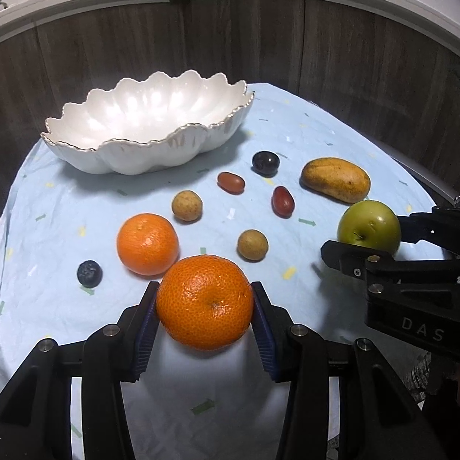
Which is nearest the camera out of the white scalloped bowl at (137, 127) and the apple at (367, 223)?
apple
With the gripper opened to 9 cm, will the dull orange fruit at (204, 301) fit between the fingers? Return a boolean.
true
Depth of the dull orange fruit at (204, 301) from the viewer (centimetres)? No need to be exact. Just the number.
9
